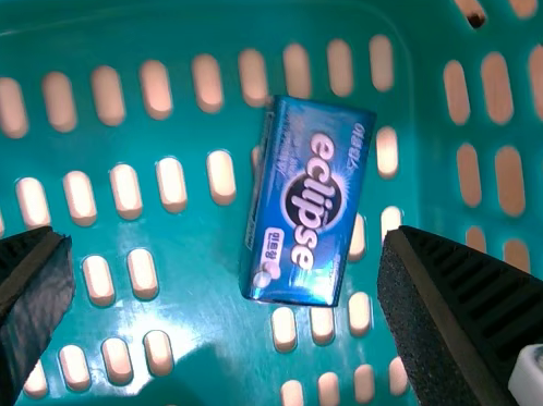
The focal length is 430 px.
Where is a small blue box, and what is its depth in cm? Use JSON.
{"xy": [314, 145], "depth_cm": 15.5}
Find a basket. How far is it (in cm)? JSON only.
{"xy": [88, 83], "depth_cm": 15.9}
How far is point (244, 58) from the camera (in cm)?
16.5
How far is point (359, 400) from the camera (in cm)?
20.5
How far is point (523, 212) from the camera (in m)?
0.136
